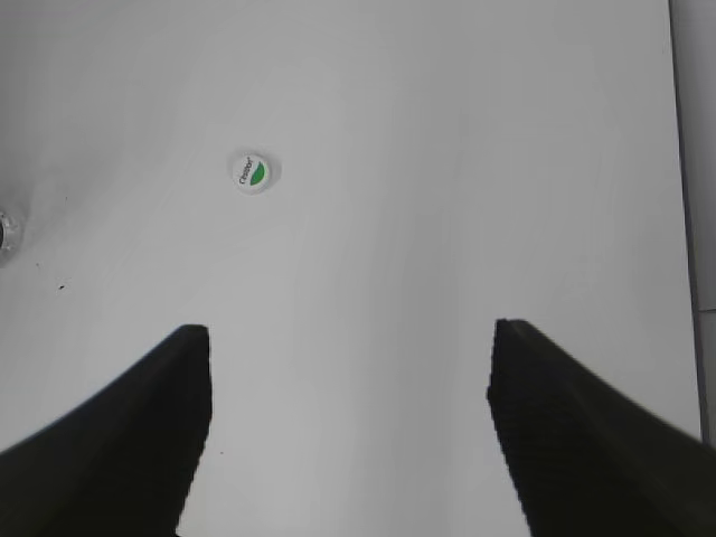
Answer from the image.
Prompt: What's the 3D distance the point at (568, 301) to the point at (433, 489)?
Response: ~183 millimeters

Prompt: What is the direct line distance between the point at (637, 21) and the point at (308, 132)?
Response: ~305 millimeters

Prompt: What is the distance between the camera and the point at (122, 327)?
Response: ~427 millimeters

Prompt: distance camera the point at (568, 301)
Response: ~448 millimeters

Prompt: Depth estimate for the point at (637, 21), please.
Response: ~485 millimeters

Prompt: Depth to the point at (234, 443), please.
Response: ~419 millimeters

Prompt: Looking at this photo, what's the depth of the point at (433, 489)?
Response: ~421 millimeters

Prompt: How far off is the point at (577, 467) from the point at (122, 327)?
Response: ~408 millimeters

